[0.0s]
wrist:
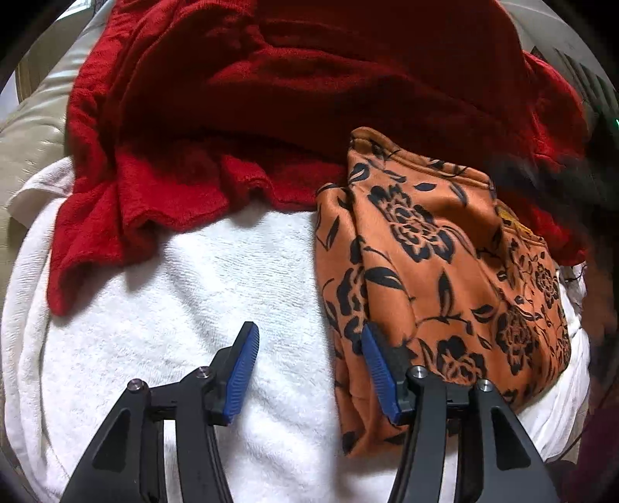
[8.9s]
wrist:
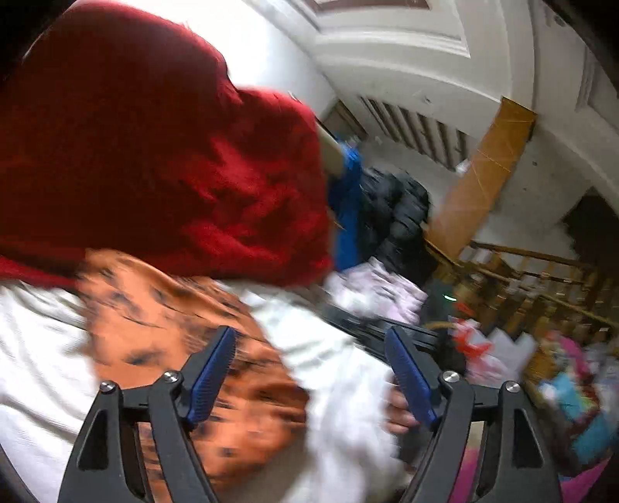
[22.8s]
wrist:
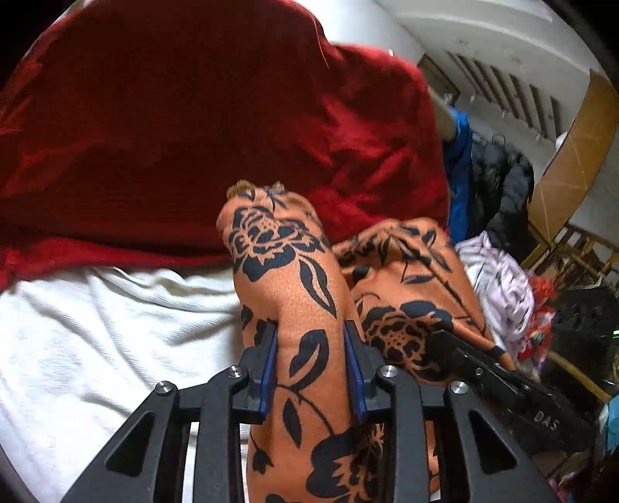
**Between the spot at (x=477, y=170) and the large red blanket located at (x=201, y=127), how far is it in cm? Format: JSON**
{"estimate_cm": 94.9}

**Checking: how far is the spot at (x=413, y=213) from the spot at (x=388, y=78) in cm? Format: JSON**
{"estimate_cm": 35.3}

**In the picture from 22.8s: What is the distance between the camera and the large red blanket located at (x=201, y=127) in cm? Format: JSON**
{"estimate_cm": 27.1}

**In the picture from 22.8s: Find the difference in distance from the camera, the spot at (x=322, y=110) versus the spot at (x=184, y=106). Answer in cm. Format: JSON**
{"estimate_cm": 16.0}

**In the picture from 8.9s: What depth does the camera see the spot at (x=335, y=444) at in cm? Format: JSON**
{"estimate_cm": 29.0}

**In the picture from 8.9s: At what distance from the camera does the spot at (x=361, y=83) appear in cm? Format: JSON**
{"estimate_cm": 300.5}

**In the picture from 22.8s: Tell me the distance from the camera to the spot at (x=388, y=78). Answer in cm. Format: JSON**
{"estimate_cm": 42.6}

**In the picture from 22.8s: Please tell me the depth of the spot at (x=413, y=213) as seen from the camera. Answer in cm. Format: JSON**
{"estimate_cm": 49.7}

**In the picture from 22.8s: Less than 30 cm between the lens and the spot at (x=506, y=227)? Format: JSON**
{"estimate": false}

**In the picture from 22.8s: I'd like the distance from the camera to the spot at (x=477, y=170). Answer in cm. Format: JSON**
{"estimate_cm": 71.5}

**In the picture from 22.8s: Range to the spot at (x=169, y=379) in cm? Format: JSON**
{"estimate_cm": 18.1}

